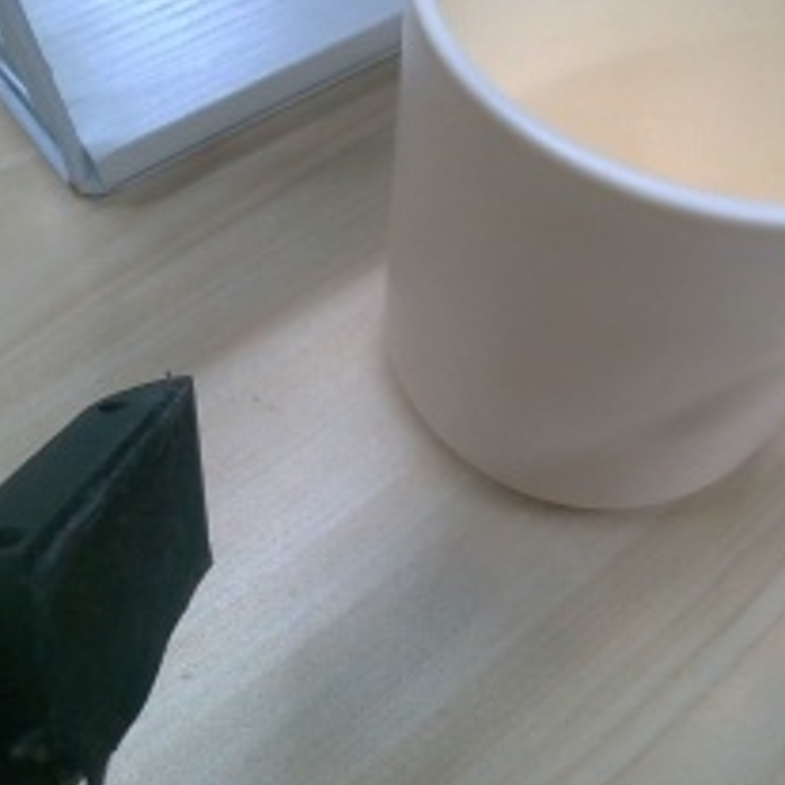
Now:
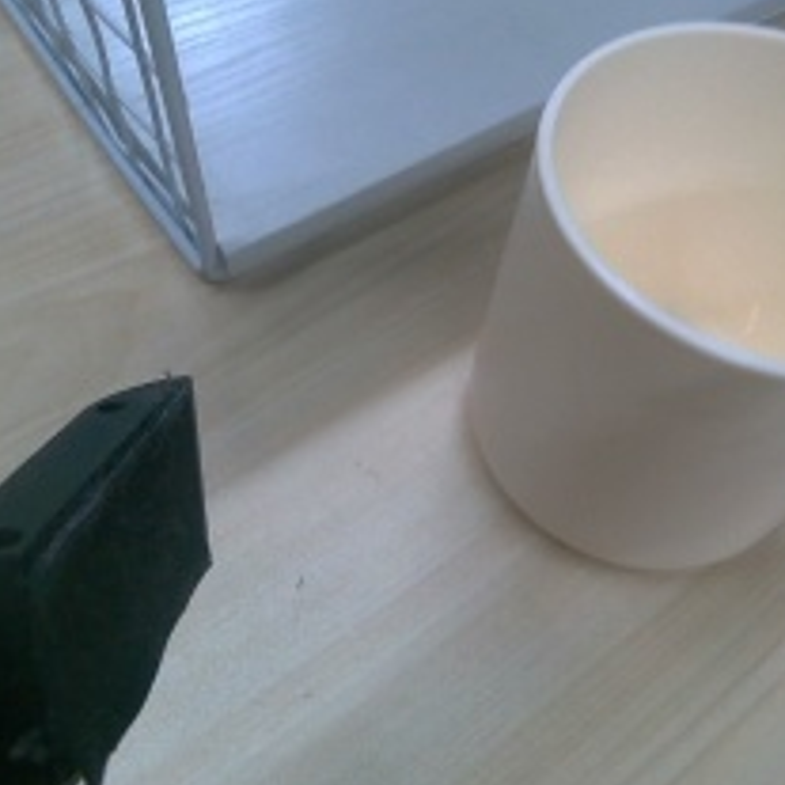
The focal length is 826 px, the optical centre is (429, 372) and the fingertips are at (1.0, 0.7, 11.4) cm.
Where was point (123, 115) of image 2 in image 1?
out of view
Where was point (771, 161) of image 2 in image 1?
out of view
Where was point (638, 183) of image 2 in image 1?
[569, 41]
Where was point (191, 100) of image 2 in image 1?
out of view
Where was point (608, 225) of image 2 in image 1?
[540, 99]
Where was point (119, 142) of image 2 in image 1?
out of view
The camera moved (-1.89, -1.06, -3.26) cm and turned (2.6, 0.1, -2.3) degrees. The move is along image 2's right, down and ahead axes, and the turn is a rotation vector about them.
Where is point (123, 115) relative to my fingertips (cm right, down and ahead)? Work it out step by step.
In image 1: out of view, so can't triangulate
Depth ≈ 23.3 cm
Right of the camera = (x − centre x) × depth / focal length = (123 − 429) × 23.3 / 826 = -8.6 cm
Down from the camera = (y − centre y) × depth / focal length = (115 − 372) × 23.3 / 826 = -7.2 cm
Offset = (right, down, depth) − fingertips = (-8.6, -7.2, 23.3) − (1.0, 0.7, 11.4) = (-9.6, -7.9, 11.9) cm
Between the fingers? no
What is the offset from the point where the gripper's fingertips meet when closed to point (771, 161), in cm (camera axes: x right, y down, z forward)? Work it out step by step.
In image 1: out of view, so can't triangulate
Depth ≈ 17.5 cm
Right of the camera = (x − centre x) × depth / focal length = (771 − 429) × 17.5 / 826 = 7.2 cm
Down from the camera = (y − centre y) × depth / focal length = (161 − 372) × 17.5 / 826 = -4.5 cm
Offset = (right, down, depth) − fingertips = (7.2, -4.5, 17.5) − (1.0, 0.7, 11.4) = (6.2, -5.2, 6.1) cm
Between the fingers? no
